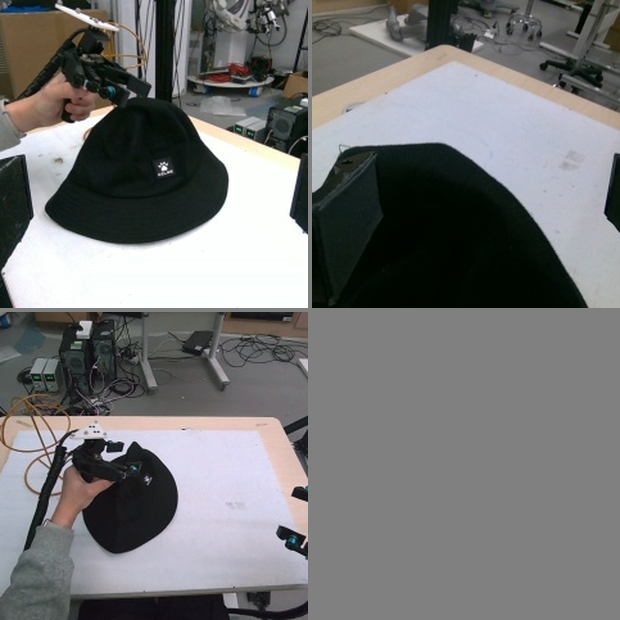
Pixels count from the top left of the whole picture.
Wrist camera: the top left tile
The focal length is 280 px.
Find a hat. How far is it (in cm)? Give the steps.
Location: (141, 186)
Edge pixels: (112, 241), (187, 116)
Apparent size = sqrt((187 - 112)^2 + (241 - 116)^2) = 146 px
Actual size ≈ 22.7 cm
Depth = focal length * actual size / apparent size = 280 * 22.7 / 146 = 43.5 cm
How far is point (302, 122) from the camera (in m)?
1.683
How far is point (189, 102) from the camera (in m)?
3.049
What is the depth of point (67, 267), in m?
0.353
